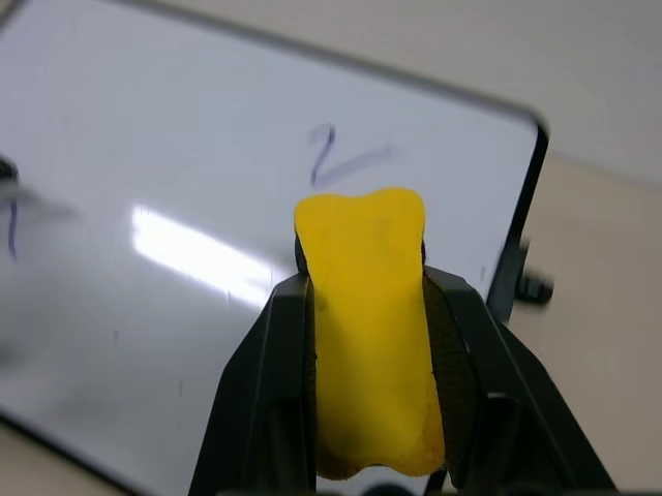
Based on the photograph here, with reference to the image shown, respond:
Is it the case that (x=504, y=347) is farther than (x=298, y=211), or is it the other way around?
(x=298, y=211)

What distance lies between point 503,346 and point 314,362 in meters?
0.035

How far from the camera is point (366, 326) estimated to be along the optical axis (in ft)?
0.302

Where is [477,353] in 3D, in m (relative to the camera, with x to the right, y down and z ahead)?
(0.025, 0.018, 0.067)

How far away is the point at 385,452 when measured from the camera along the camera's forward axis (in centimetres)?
8.3

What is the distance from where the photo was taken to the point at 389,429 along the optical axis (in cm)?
8.4

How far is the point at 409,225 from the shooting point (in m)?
0.108

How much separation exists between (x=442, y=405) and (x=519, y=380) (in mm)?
22

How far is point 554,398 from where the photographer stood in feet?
0.209

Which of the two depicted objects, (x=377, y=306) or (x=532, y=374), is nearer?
(x=532, y=374)

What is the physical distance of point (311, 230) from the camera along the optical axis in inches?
4.22

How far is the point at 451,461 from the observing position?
76 millimetres

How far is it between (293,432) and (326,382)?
24mm

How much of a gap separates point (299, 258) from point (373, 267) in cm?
2.3

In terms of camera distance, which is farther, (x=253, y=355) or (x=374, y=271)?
(x=374, y=271)

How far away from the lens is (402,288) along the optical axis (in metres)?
0.097

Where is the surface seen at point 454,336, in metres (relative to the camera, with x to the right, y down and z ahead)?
(0.023, 0.016, 0.073)

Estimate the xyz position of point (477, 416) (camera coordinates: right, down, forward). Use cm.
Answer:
(2.4, 2.7, 6.5)

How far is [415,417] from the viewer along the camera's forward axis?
8.5 centimetres

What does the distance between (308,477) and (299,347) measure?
2.2cm

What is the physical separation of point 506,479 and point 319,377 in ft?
0.129
